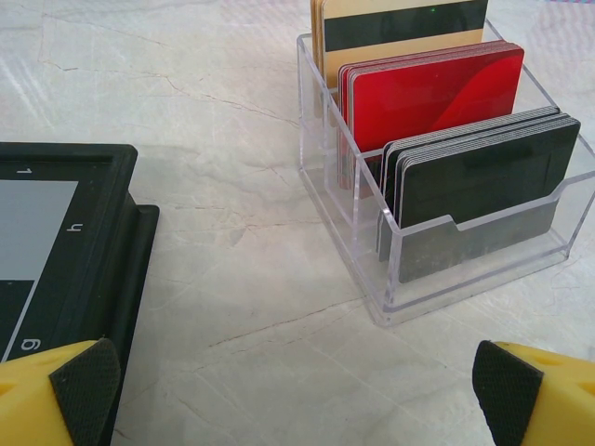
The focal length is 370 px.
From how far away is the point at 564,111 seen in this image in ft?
0.815

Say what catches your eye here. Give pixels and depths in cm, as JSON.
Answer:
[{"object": "credit cards", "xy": [428, 93], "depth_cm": 15.5}]

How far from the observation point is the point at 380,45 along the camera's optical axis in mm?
164

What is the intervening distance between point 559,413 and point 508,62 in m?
0.148

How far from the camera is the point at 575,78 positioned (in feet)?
0.896

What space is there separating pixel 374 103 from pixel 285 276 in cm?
8.3

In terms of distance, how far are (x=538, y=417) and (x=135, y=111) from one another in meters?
0.235

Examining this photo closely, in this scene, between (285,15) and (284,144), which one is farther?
(285,15)

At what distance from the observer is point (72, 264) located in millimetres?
118

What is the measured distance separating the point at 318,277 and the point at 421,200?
0.183ft

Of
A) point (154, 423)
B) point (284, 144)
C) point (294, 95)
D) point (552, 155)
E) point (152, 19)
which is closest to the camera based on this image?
point (154, 423)

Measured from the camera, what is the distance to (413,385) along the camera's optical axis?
0.139 meters

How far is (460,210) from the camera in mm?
148

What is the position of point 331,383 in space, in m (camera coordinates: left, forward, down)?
(-0.015, 0.138, 0.060)

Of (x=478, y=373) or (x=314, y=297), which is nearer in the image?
(x=478, y=373)

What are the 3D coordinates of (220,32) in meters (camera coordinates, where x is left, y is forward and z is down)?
(0.056, 0.283, -0.150)

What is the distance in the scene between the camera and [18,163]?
0.461 feet

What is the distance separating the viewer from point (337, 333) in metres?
0.150
